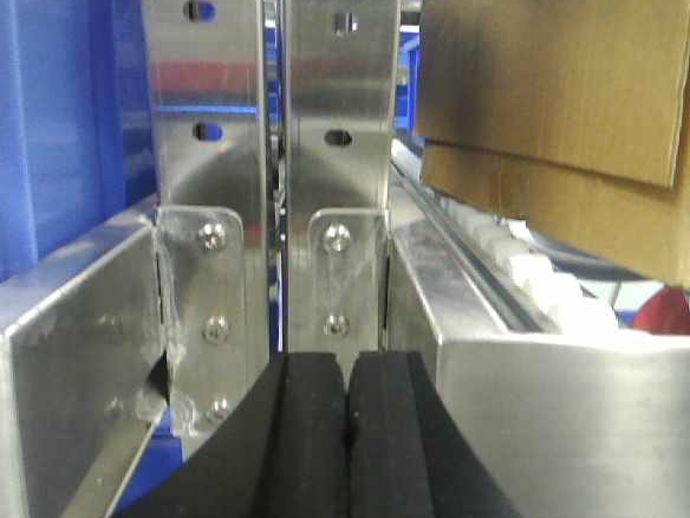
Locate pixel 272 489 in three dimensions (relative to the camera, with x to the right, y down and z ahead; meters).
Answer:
(-0.009, 0.028, 0.073)

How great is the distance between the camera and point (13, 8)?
190mm

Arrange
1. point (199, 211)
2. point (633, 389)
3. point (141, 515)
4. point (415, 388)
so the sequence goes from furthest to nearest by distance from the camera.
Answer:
point (199, 211)
point (633, 389)
point (415, 388)
point (141, 515)

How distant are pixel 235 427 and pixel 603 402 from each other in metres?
0.091

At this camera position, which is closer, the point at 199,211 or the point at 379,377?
the point at 379,377

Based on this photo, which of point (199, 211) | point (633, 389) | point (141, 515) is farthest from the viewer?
point (199, 211)

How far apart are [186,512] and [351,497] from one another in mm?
19

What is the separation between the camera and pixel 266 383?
0.317ft

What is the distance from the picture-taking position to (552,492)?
0.140 metres

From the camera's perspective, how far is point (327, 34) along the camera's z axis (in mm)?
230

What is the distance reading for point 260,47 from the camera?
0.828ft

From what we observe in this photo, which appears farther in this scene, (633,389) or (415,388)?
(633,389)

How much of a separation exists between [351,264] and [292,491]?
202 mm

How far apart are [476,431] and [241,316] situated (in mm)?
172

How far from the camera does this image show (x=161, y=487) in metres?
0.069

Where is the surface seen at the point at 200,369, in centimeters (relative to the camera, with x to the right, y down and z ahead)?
(-6.9, 5.3, 28.1)

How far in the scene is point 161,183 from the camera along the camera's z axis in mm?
259

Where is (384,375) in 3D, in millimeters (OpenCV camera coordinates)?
(6, 18, 93)

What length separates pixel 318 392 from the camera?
9.3 centimetres

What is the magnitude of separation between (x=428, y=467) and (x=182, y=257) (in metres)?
0.209

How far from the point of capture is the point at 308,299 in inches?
10.87

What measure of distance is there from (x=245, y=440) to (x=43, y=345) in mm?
111

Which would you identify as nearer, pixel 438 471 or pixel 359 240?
pixel 438 471
